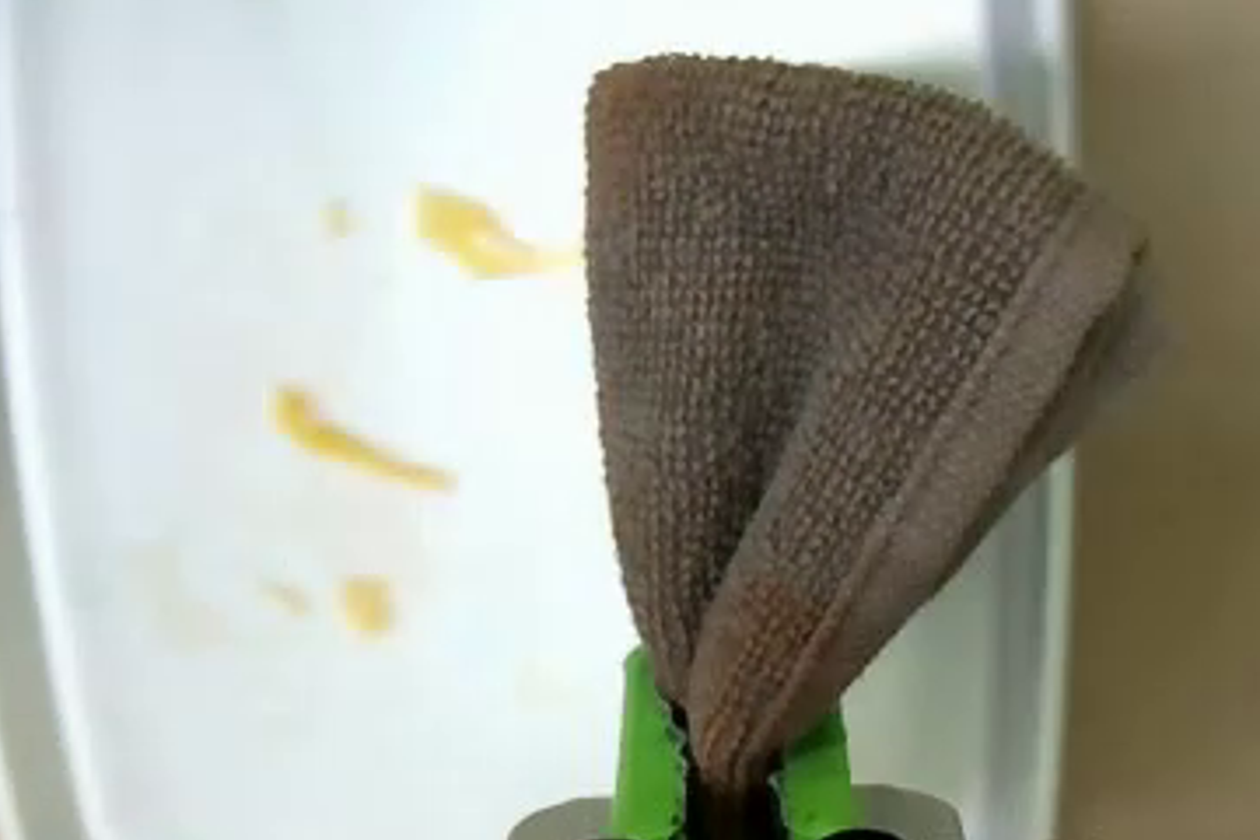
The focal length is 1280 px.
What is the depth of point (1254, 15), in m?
0.223
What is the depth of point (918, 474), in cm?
11.8
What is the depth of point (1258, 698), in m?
0.241
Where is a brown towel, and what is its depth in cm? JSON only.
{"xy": [866, 306], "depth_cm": 12.2}
